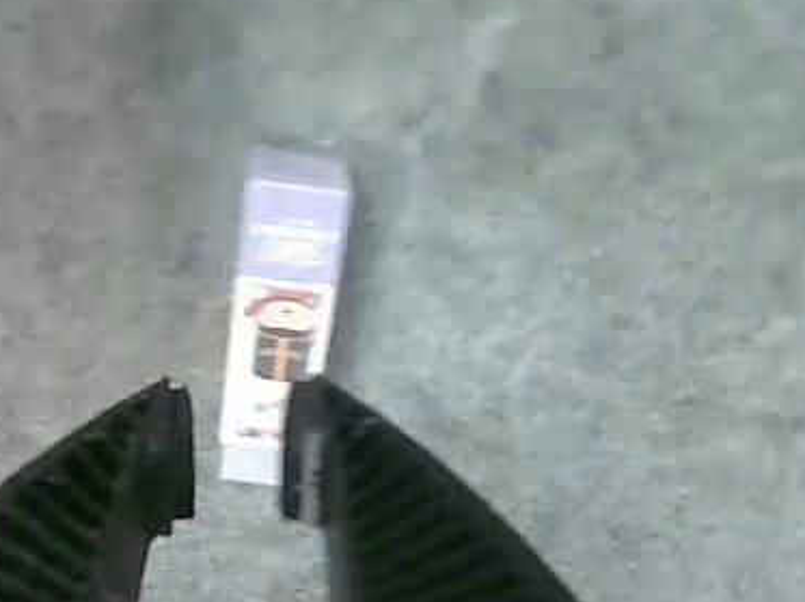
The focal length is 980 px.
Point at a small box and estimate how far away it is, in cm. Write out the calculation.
Position in the image: (290, 285)
Edge pixels: (231, 312), (334, 323)
Apparent span = √((334 − 231)² + (323 − 312)²) = 104 px
Physical span ≈ 1.7 cm
Depth = focal length × physical span / apparent span = 980 × 1.7 / 104 = 16.0 cm
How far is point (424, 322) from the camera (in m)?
0.17
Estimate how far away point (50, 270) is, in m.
0.17
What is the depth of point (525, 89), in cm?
15.4
